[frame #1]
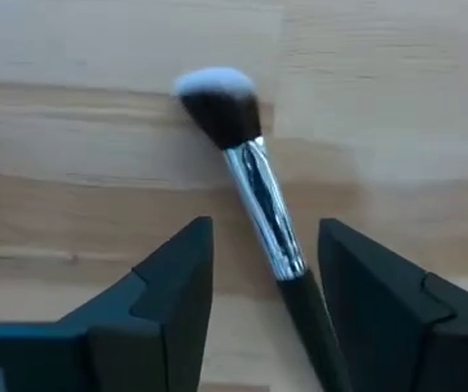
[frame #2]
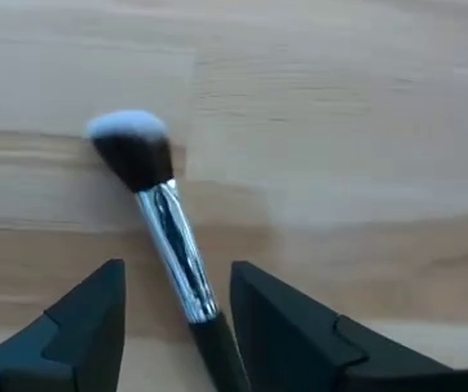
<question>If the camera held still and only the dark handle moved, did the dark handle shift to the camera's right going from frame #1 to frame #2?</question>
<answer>no</answer>
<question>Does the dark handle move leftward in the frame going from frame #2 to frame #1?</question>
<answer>no</answer>
